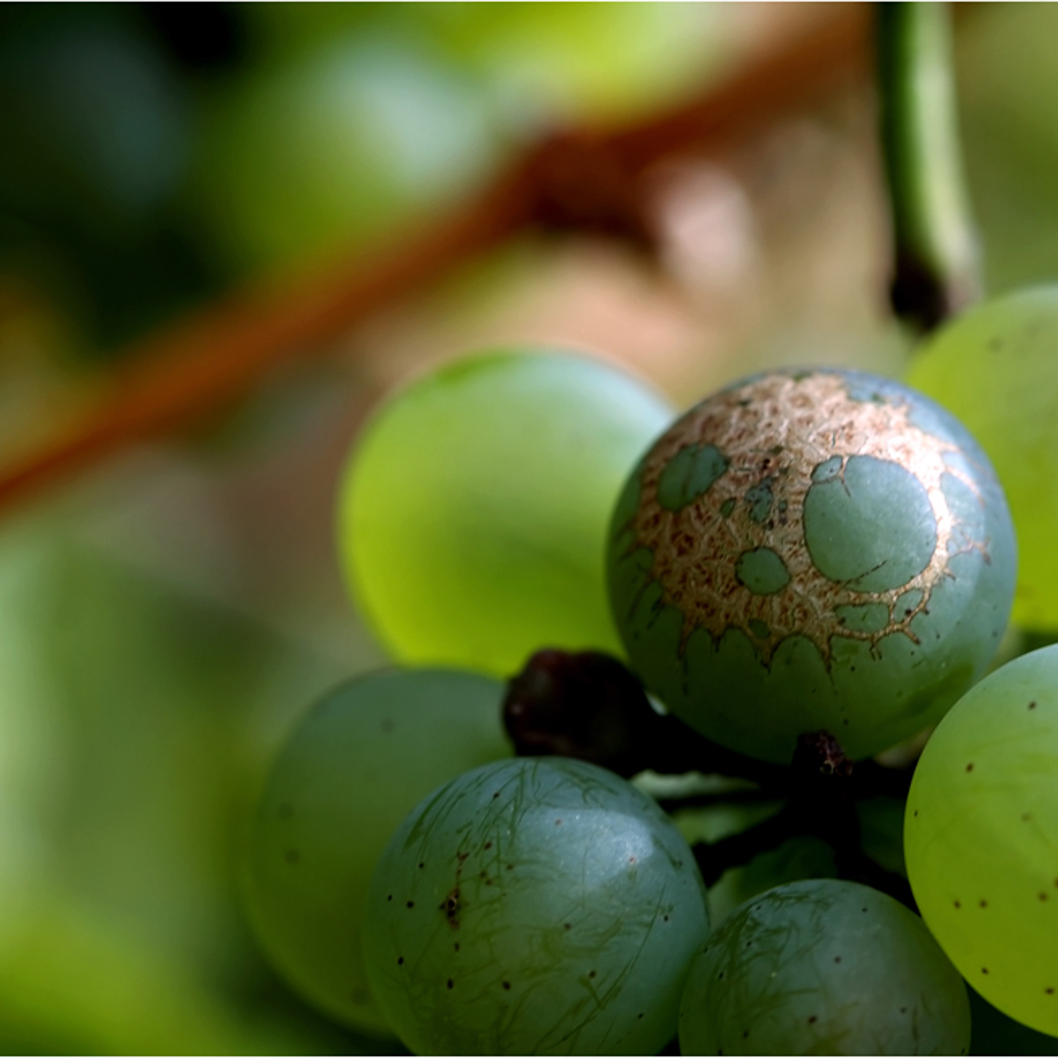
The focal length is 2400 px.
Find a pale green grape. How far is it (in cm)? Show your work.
Position in the image: (355, 816)
Endpoints: (280, 968), (426, 670)
Size in the image = sqrt((426 - 280)**2 + (968 - 670)**2) = 332 px
Physical size ~ 1.3 cm
Distance from the camera = focal length * physical size / size in the image = 2400 * 1.3 / 332 = 9.4 cm
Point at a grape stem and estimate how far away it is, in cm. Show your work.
Position in the image: (672, 748)
Endpoints: (510, 683), (908, 884)
Size in the image = sqrt((908 - 510)**2 + (884 - 683)**2) = 446 px
Physical size ~ 1.7 cm
Distance from the camera = focal length * physical size / size in the image = 2400 * 1.7 / 446 = 9.1 cm
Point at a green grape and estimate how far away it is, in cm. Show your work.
Position in the image: (812, 562)
Endpoints: (615, 604), (1007, 523)
Size in the image = sqrt((1007 - 615)**2 + (604 - 523)**2) = 400 px
Physical size ~ 1.4 cm
Distance from the camera = focal length * physical size / size in the image = 2400 * 1.4 / 400 = 8.4 cm
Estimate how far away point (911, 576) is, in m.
0.08
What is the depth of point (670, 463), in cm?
8.8
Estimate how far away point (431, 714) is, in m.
0.10
